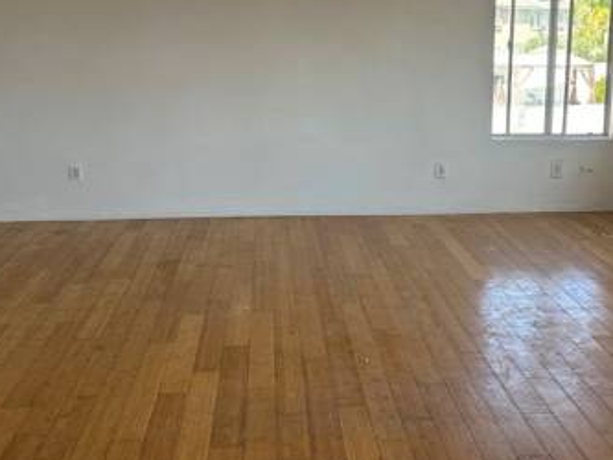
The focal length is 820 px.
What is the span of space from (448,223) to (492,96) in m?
1.11

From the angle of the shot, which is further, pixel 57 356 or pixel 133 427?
pixel 57 356

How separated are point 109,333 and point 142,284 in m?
0.80

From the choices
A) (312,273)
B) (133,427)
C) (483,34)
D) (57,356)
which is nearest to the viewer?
(133,427)

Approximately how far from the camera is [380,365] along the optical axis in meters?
3.73

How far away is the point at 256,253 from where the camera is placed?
5.61 meters

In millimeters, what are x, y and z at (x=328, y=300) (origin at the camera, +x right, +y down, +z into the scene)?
(132, 390, 4628)

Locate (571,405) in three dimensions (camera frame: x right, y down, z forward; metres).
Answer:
(1.07, 0.70, 3.27)

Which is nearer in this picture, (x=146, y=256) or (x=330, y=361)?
(x=330, y=361)

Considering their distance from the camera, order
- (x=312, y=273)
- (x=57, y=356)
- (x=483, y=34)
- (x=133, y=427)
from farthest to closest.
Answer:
(x=483, y=34) → (x=312, y=273) → (x=57, y=356) → (x=133, y=427)

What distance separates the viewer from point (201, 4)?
6281 mm

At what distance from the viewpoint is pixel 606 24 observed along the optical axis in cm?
646

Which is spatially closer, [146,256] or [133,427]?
[133,427]

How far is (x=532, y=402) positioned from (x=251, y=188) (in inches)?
146

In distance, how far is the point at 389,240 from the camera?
5883 mm

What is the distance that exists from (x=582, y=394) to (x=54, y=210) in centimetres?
455

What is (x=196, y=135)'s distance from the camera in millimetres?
6503

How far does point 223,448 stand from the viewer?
3055 millimetres

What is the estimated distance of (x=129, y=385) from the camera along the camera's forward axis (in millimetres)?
3609

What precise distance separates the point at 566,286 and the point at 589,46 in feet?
8.66

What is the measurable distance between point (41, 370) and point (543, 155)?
173 inches

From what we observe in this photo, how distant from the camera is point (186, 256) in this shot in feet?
18.2

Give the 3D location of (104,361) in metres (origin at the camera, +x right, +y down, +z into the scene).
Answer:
(-0.90, 0.59, 3.86)
